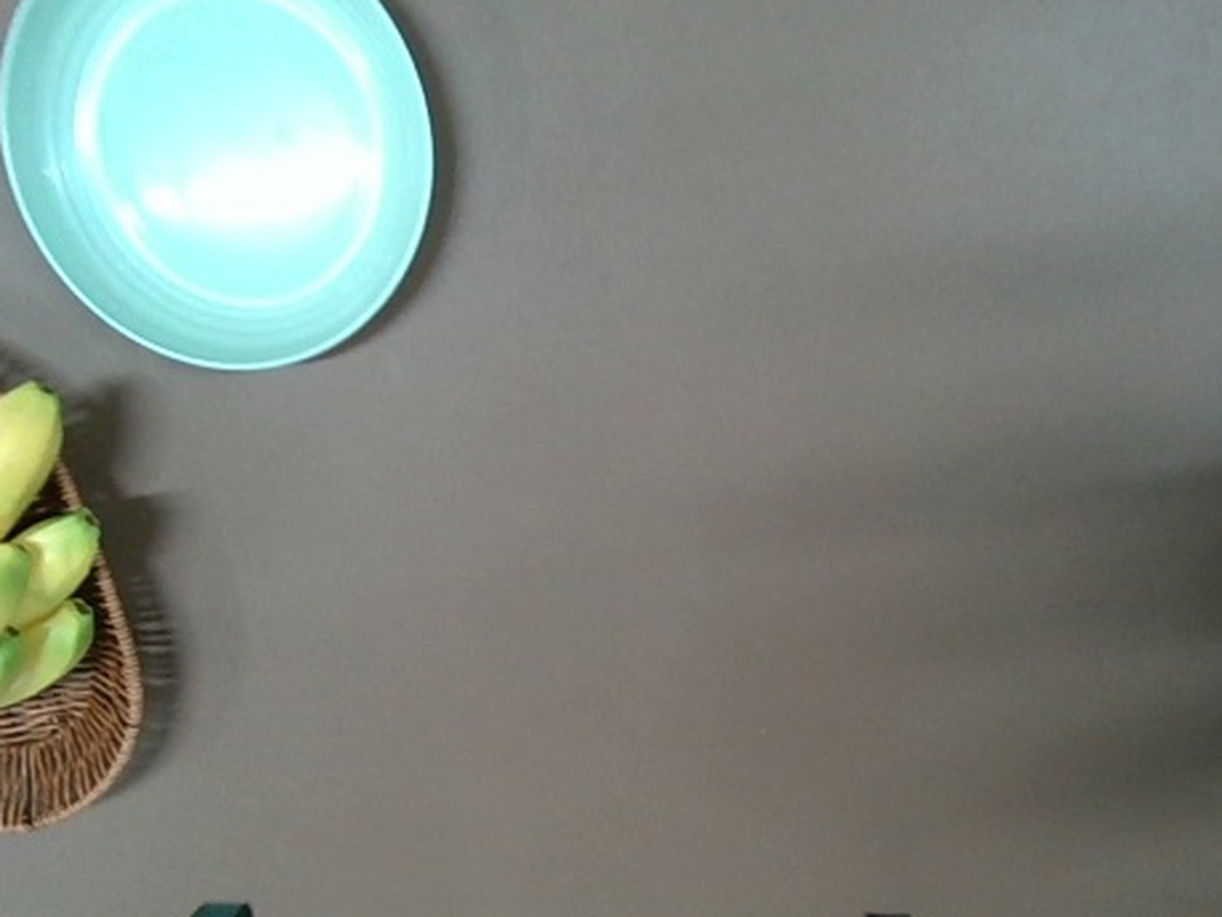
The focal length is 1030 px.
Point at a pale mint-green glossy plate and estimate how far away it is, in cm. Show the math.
Pixel: (211, 104)
Endpoints: (3, 151), (431, 151)
Apparent size = 431 - 3 = 428 px
True size ≈ 19.8 cm
Depth = focal length · true size / apparent size = 1030 · 19.8 / 428 = 47.6 cm
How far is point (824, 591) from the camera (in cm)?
55.3
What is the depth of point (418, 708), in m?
0.581
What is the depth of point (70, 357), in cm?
52.2
